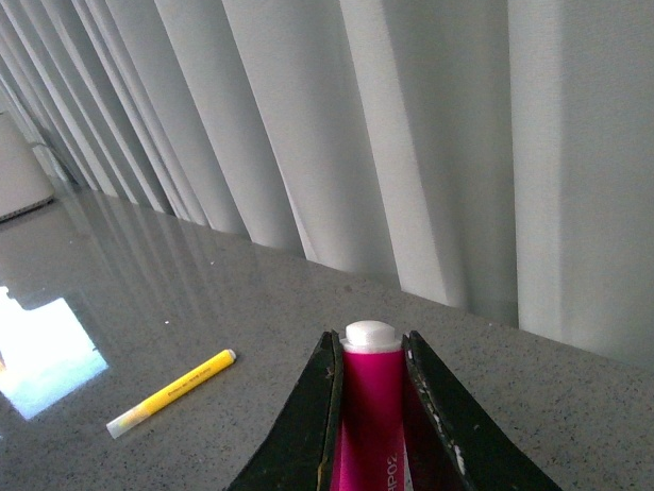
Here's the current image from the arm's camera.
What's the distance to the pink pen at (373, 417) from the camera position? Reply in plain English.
Approximately 3.4 in.
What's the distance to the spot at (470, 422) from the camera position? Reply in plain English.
Approximately 2.7 in.
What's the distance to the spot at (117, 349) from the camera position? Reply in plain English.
Approximately 21.2 in.
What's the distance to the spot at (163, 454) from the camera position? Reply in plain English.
Approximately 14.4 in.
